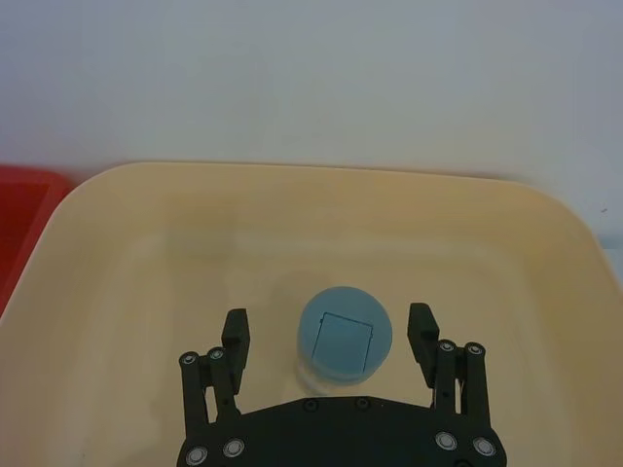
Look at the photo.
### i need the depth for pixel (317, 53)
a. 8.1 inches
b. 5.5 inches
a

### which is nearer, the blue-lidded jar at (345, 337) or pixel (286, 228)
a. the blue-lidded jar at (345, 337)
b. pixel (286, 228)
a

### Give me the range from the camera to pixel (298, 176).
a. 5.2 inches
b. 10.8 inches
b

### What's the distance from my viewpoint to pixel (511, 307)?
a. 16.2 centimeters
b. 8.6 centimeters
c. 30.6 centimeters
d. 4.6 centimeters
c

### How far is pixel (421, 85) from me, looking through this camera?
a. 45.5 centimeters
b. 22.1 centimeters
b

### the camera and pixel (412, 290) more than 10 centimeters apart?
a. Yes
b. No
a

